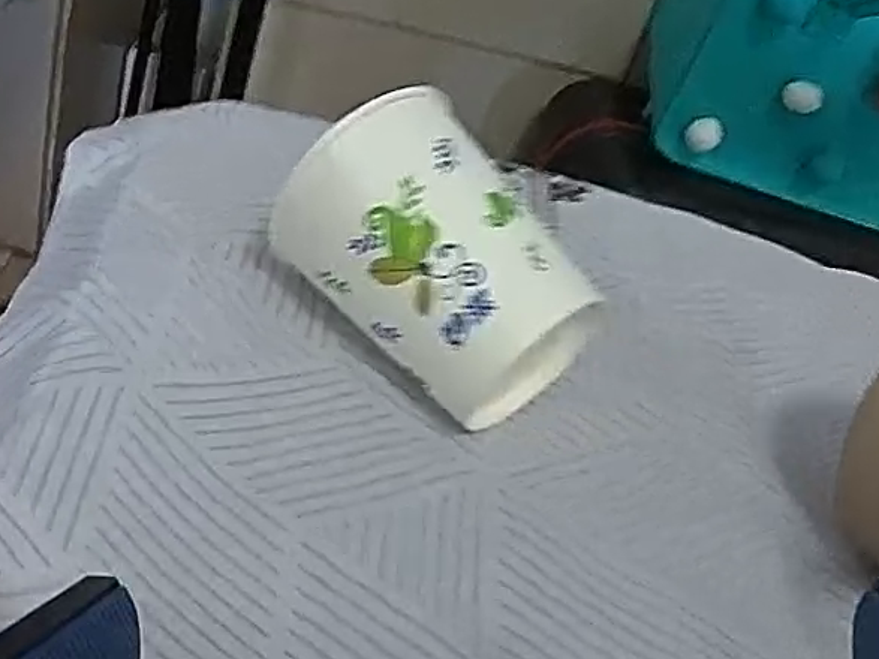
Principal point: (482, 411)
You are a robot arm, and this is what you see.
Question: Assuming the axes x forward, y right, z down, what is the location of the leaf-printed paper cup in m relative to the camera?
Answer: (0.287, -0.015, -0.023)

